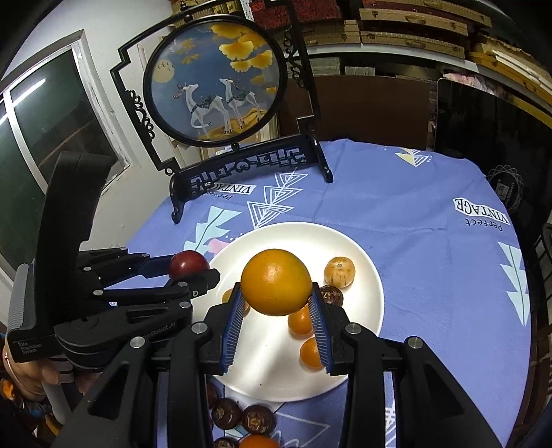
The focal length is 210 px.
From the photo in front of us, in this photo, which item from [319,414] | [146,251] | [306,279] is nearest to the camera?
[306,279]

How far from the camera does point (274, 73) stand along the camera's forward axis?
0.334 meters

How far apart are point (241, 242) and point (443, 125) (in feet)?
3.427

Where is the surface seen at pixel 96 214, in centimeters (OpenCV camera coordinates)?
(-106.4, -11.5, 90.6)

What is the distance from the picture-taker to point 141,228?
50.0 cm

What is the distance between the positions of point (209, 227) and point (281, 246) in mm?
179

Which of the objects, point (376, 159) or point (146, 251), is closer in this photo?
point (146, 251)

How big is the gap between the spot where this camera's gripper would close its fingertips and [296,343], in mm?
147

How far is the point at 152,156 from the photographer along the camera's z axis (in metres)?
0.422

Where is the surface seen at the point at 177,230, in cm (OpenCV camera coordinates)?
(-23.3, -0.9, 45.7)

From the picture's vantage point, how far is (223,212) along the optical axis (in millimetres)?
454

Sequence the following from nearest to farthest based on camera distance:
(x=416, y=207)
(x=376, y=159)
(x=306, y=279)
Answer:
(x=306, y=279) < (x=416, y=207) < (x=376, y=159)

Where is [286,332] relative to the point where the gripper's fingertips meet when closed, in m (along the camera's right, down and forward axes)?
(0.010, 0.088, 0.120)

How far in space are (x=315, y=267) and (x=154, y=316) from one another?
243 millimetres

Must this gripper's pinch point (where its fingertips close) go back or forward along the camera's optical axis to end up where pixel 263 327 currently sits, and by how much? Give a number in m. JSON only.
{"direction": "forward", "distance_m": 0.130}

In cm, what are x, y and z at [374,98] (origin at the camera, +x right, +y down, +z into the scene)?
(47.5, -66.9, 80.7)

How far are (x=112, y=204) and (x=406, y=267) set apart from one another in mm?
1419

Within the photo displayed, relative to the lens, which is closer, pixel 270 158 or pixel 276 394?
pixel 276 394

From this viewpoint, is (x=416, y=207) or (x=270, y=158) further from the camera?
(x=270, y=158)

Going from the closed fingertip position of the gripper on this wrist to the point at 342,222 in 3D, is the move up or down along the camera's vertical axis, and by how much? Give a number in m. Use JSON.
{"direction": "up", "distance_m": 0.057}

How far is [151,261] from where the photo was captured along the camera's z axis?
164 millimetres

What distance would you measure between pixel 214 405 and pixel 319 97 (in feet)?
4.011

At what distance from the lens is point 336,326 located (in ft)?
0.253

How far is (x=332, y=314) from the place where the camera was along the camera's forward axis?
8.5 centimetres

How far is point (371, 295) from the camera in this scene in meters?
0.236

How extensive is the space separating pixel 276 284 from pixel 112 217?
1367 millimetres

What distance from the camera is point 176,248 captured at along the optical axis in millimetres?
413
